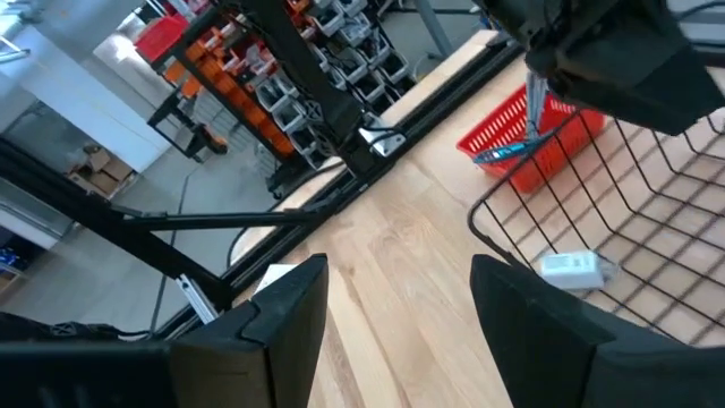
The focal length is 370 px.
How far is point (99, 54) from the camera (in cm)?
431.9
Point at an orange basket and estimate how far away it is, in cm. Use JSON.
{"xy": [500, 130], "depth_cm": 50.2}
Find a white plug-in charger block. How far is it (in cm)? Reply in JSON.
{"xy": [578, 271], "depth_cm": 32.4}
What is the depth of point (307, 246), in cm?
65.6
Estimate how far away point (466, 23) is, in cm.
280.4
